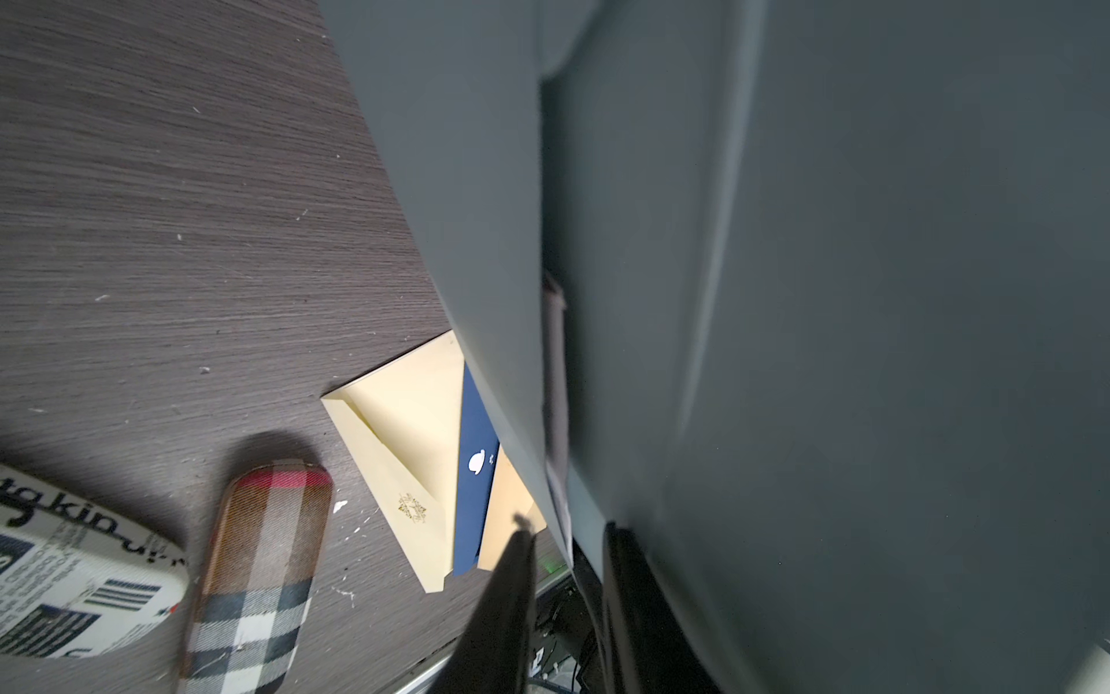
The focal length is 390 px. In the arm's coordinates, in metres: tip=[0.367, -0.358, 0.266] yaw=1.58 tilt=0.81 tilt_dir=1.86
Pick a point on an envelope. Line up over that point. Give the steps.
Envelope: at (395, 410)
Where the gripper would land: (307, 344)
Error right in the image ~ 0.049 m
Error up in the image ~ -0.061 m
Image right, in the arm's axes = (cos(yaw), sin(yaw)) = (cos(1.58), sin(1.58)) = (-0.009, 1.000)
Image up, in the arm's axes = (-sin(yaw), cos(yaw)) = (-1.000, -0.009)
Move = error right * image right + error up * image up = 0.049 * (-0.009, 1.000) + (-0.061) * (-1.000, -0.009) = (0.061, 0.050) m
Goal = tip + move = (0.367, -0.358) + (0.061, 0.050) = (0.428, -0.308) m
Distance to move = sqrt(0.061**2 + 0.050**2) = 0.079 m
Already lined up (within 0.02 m)? 0.079 >= 0.02, so no
